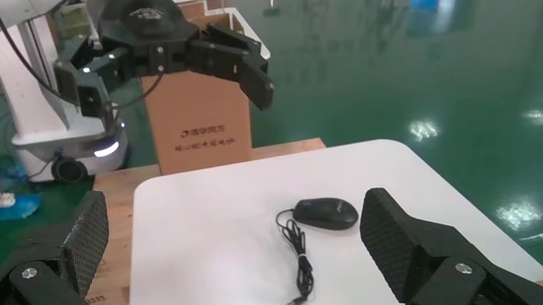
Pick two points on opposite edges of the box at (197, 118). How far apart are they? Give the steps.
Actual size ≈ 39.6 cm
Edges: (152, 127), (249, 110)
Apparent size = √((249 - 152)² + (127 - 110)²) = 98 px
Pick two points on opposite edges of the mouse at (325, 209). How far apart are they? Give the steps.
Actual size ≈ 5.2 cm
Edges: (325, 198), (325, 228)
Apparent size = 228 - 198 = 30 px
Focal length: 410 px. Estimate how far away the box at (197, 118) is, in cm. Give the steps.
Distance = focal length × actual size / apparent size = 410 × 39.6 / 98 = 165.7 cm
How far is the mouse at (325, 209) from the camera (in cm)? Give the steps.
Distance = focal length × actual size / apparent size = 410 × 5.2 / 30 = 71.1 cm
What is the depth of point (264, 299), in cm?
57.1
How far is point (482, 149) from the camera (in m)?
2.133
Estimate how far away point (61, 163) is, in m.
2.328
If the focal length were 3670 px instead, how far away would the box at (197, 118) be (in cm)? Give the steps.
Distance = focal length × actual size / apparent size = 3670 × 39.6 / 98 = 1483.0 cm
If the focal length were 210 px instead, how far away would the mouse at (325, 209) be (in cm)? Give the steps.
Distance = focal length × actual size / apparent size = 210 × 5.2 / 30 = 36.4 cm
